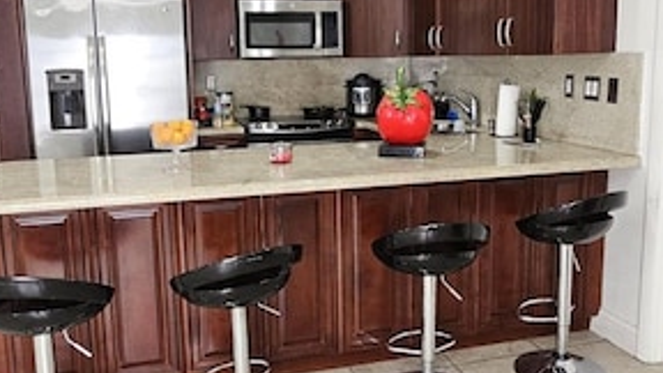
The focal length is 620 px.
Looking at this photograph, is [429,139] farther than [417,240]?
Yes

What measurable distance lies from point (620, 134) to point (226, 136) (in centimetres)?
257

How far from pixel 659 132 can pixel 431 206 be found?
1.07 metres

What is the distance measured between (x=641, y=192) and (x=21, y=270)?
2697 mm

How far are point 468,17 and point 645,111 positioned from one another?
1.25 m

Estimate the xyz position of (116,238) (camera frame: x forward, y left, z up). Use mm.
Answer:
(2513, 866, -203)

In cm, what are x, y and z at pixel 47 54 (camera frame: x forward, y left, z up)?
(388, 180, 85)

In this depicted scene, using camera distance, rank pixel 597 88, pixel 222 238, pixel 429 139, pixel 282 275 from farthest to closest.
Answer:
pixel 429 139 → pixel 597 88 → pixel 222 238 → pixel 282 275

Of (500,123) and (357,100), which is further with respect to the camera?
(357,100)

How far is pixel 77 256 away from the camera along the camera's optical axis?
2480 mm

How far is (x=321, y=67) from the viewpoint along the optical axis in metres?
5.20

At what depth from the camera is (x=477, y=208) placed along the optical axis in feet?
9.57

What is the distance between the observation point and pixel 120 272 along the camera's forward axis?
2.55 meters

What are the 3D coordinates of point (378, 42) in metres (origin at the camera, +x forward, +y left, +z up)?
(4.75, -0.37, 1.13)

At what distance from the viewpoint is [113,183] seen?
8.09ft

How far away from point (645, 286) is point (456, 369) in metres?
0.96

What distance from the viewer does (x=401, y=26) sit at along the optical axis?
4.61 m

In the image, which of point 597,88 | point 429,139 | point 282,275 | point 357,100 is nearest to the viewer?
point 282,275

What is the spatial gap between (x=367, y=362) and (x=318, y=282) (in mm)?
493

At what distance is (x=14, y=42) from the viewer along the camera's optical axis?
3846 mm

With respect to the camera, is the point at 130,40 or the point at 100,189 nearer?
the point at 100,189

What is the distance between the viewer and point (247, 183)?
2.40 meters

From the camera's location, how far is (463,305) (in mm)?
3048
